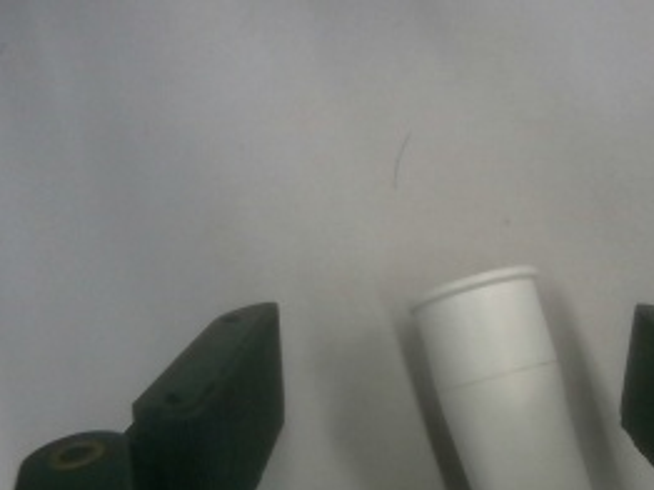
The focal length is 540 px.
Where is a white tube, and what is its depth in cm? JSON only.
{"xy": [480, 316], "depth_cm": 9.8}
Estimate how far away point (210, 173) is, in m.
0.13
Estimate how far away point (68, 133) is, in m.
0.14
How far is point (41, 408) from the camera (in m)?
0.12
